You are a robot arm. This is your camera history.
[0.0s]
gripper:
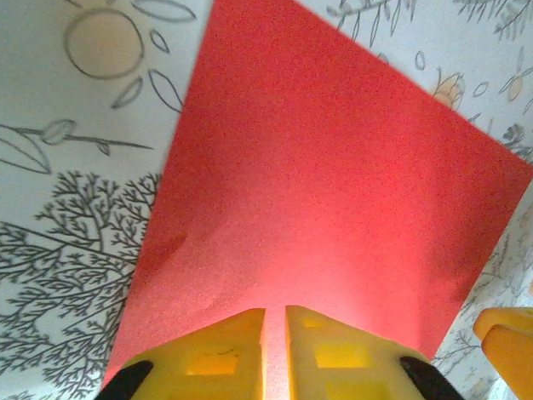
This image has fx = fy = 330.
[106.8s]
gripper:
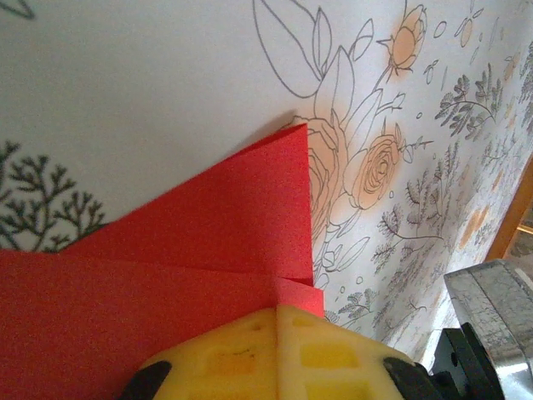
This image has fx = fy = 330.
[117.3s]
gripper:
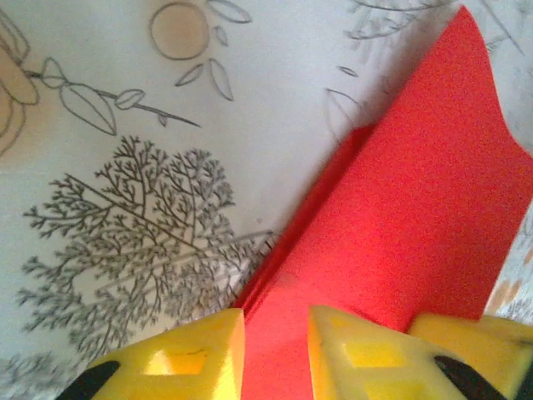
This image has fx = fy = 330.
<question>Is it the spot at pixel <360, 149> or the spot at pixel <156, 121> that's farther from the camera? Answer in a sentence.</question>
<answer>The spot at pixel <360, 149> is more distant.</answer>
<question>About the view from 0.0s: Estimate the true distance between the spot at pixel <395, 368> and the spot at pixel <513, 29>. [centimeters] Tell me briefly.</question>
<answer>~12.7 centimeters</answer>
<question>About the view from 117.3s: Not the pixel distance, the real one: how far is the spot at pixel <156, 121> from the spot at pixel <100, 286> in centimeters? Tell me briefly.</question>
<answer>Just about 4.1 centimeters.</answer>
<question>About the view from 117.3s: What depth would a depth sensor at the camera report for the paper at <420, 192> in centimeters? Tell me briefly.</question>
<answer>13.1 centimeters, roughly.</answer>
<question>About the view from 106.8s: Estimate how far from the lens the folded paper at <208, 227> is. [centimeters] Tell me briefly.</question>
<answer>Somewhere near 6.3 centimeters.</answer>
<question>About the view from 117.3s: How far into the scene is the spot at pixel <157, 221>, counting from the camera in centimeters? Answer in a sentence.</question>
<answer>The spot at pixel <157, 221> sits about 8.0 centimeters away.</answer>
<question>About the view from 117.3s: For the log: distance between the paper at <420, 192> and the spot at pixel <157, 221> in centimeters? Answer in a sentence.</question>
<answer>It's about 10.2 centimeters.</answer>
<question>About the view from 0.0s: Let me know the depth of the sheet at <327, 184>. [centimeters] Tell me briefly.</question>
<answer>About 10.0 centimeters.</answer>
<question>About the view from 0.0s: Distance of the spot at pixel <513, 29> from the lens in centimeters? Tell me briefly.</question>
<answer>About 11.8 centimeters.</answer>
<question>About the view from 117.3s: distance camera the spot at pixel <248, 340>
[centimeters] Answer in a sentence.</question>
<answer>It's about 10.7 centimeters away.</answer>
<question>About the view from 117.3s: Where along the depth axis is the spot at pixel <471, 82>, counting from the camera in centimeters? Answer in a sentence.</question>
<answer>The camera is 13.3 centimeters from the spot at pixel <471, 82>.</answer>
